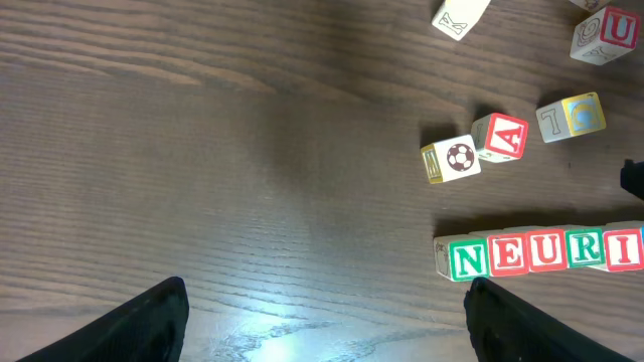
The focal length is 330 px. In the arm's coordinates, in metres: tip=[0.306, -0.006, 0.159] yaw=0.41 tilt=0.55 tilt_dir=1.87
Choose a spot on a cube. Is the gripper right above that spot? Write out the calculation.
Cube: pixel (571, 117)
Where the gripper would land: (309, 242)
Gap right in the image: about 0.199 m
Gap up in the image: about 0.098 m
Image right, in the arm's axes = (cos(yaw), sin(yaw)) = (cos(0.41), sin(0.41)) = (0.917, 0.399)
Image up, in the arm's axes = (-sin(yaw), cos(yaw)) = (-0.399, 0.917)
Move = gap right * image right + gap up * image up = 0.199 * (0.917, 0.399) + 0.098 * (-0.399, 0.917) = (0.143, 0.169) m
Goal = tip + move = (0.306, -0.006) + (0.143, 0.169) = (0.449, 0.163) m
Length of the move = sqrt(0.143^2 + 0.169^2) = 0.221 m
Lined up (within 0.02 m)? 0.221 >= 0.02, so no
